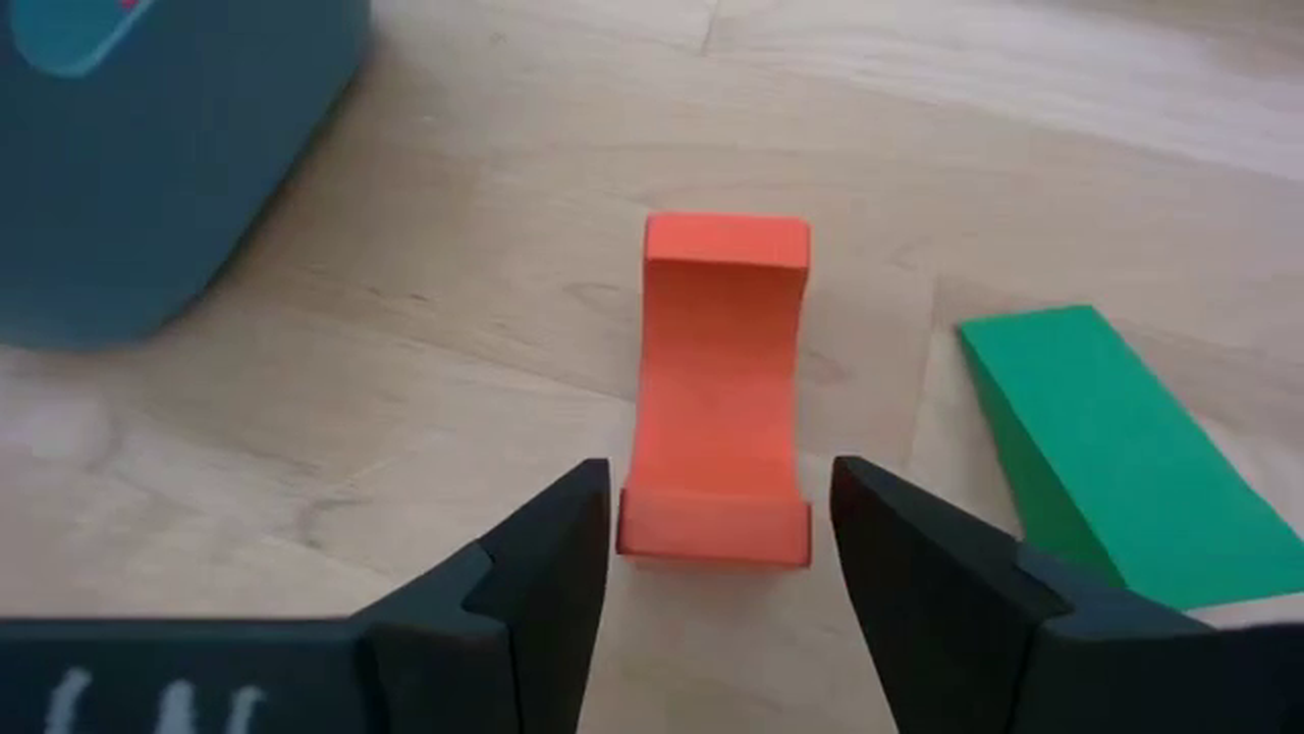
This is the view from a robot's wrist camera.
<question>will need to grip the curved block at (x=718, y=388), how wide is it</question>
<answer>Roughly 2.9 centimetres.</answer>
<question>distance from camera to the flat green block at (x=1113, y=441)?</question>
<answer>Roughly 11.4 centimetres.</answer>
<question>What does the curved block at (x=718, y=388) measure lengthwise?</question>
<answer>Roughly 5.9 centimetres.</answer>
